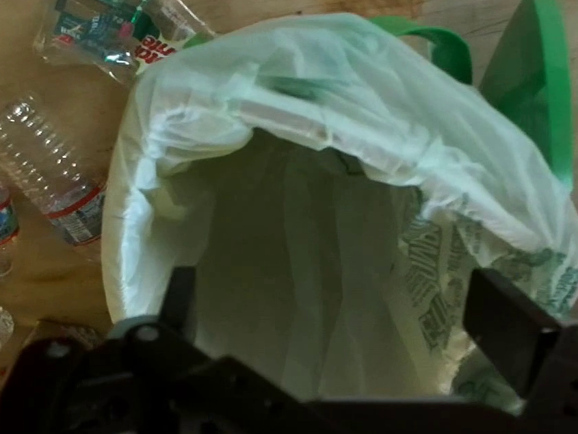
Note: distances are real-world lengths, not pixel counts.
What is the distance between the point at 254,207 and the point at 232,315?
100mm

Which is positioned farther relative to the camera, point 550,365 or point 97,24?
point 97,24

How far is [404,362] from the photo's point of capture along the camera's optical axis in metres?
0.312

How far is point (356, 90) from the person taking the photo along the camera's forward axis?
7.43 inches

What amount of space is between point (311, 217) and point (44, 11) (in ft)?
0.873

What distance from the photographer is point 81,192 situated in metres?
0.423

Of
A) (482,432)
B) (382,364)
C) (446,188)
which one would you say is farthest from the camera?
(382,364)

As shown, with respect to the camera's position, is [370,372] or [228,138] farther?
[370,372]

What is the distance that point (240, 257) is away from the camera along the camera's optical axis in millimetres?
430

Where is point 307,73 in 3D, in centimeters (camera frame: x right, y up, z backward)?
(0.6, 5.2, -18.5)

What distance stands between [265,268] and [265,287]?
0.017 meters

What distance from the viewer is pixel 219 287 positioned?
1.350 feet

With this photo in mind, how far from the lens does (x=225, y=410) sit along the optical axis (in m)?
0.084

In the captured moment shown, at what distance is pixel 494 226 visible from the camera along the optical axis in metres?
0.188

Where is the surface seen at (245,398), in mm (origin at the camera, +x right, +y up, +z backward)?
(-8, -32, -86)

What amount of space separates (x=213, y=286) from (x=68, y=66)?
22.0 cm

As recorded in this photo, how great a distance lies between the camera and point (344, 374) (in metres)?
0.351

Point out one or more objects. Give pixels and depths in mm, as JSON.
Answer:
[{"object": "liner", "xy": [382, 122], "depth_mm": 185}]
